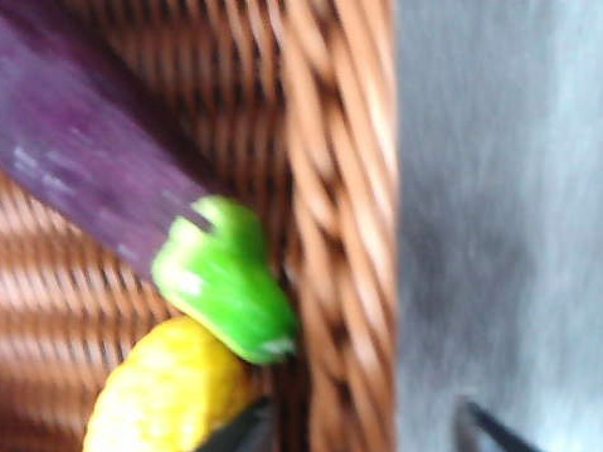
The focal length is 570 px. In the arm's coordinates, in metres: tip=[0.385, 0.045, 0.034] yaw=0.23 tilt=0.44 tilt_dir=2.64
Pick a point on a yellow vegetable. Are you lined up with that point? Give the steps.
Yellow vegetable: at (164, 392)
Going straight down, the gripper lands at: (373, 409)
Error right in the image ~ -0.040 m
Error up in the image ~ 0.005 m
Image right, in the arm's axes = (cos(yaw), sin(yaw)) = (cos(0.23), sin(0.23)) = (0.974, 0.228)
Image up, in the arm's axes = (-sin(yaw), cos(yaw)) = (-0.228, 0.974)
Move = error right * image right + error up * image up = -0.040 * (0.974, 0.228) + 0.005 * (-0.228, 0.974) = (-0.040, -0.004) m
New position = tip + move = (0.385, 0.045) + (-0.040, -0.004) = (0.345, 0.041) m
Distance to move = sqrt((-0.040)**2 + (-0.004)**2) = 0.040 m
Lined up (within 0.02 m)? 0.040 >= 0.02, so no
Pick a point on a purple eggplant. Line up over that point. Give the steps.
Purple eggplant: at (63, 140)
Going straight down, the gripper lands at: (373, 409)
Error right in the image ~ -0.057 m
Error up in the image ~ 0.059 m
Image right, in the arm's axes = (cos(yaw), sin(yaw)) = (cos(0.23), sin(0.23)) = (0.974, 0.228)
Image up, in the arm's axes = (-sin(yaw), cos(yaw)) = (-0.228, 0.974)
Move = error right * image right + error up * image up = -0.057 * (0.974, 0.228) + 0.059 * (-0.228, 0.974) = (-0.069, 0.044) m
New position = tip + move = (0.385, 0.045) + (-0.069, 0.044) = (0.316, 0.089) m
Distance to move = sqrt((-0.069)**2 + 0.044**2) = 0.082 m
Lined up to begin with (within 0.02 m)? 0.082 >= 0.02, so no
